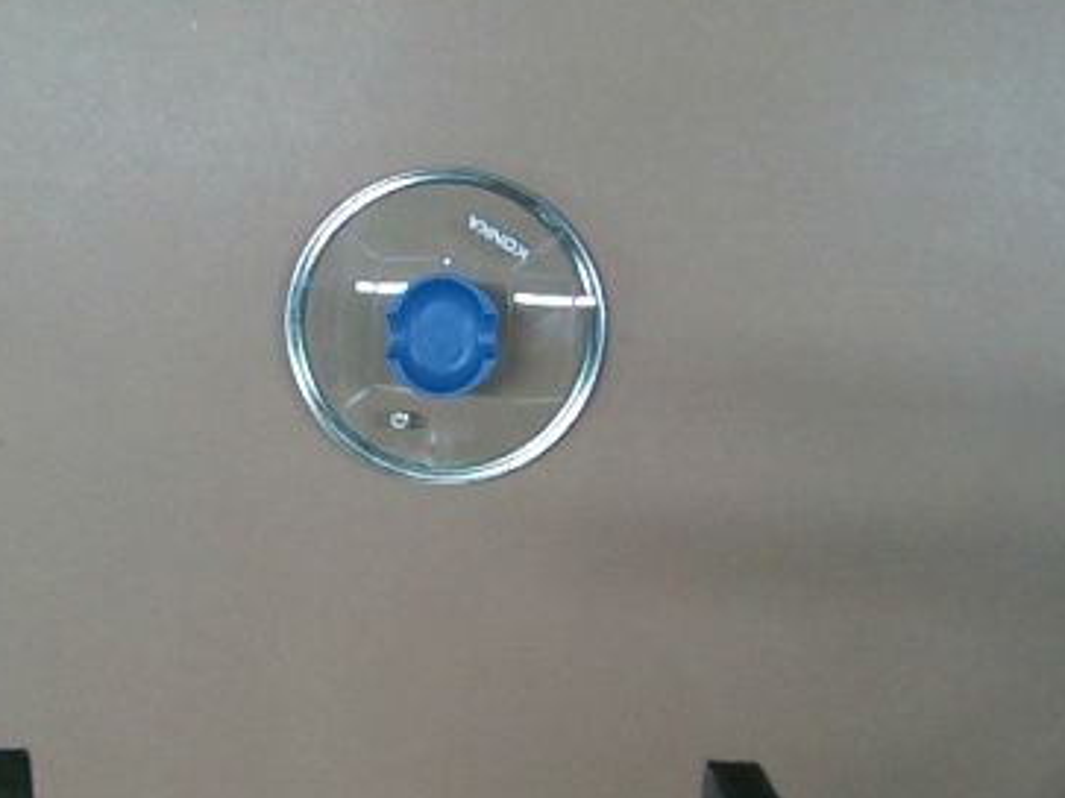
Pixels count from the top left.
From this photo, how wide is the blue knob?
=> about 53 mm
